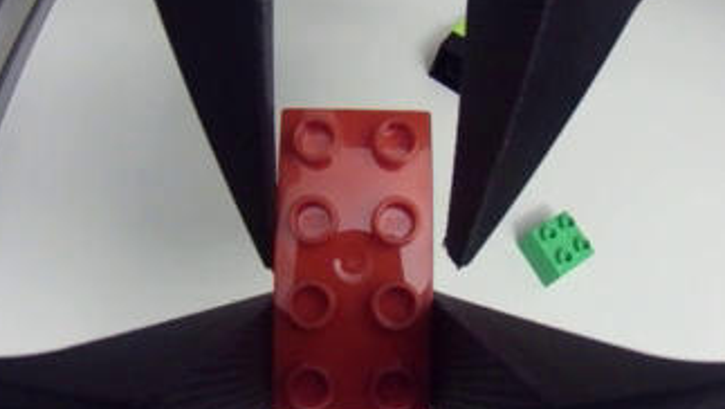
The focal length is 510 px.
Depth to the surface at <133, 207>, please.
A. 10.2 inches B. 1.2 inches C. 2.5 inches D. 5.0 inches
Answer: A.
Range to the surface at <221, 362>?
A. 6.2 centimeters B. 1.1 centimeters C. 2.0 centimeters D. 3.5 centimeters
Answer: A.
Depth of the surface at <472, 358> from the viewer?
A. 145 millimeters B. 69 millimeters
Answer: B.
